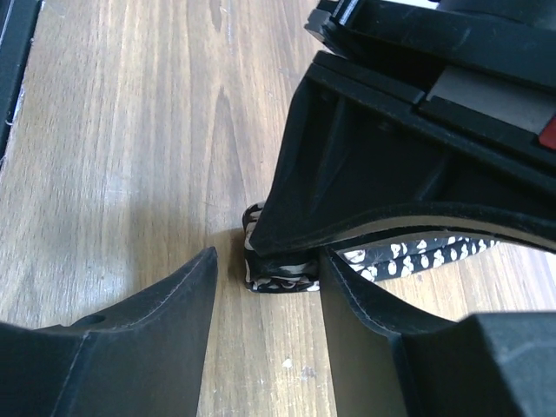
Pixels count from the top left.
From this vantage point, how far off is point (530,155) (millimetres)? Just the number.
=> 71
Check which of point (130,240) and point (526,62) is farther from the camera.
=> point (130,240)
Between point (283,330) and point (92,100), what's closest to the camera?
=> point (92,100)
Give me the range from the camera to point (205,109). Report lengths in millimetres. Just the number.
=> 218
Q: distance between point (283,330) and point (205,109) (millimetres)? Just the number.
=> 146
Camera distance of point (325,297) (millimetres)? Just the number.
=> 125
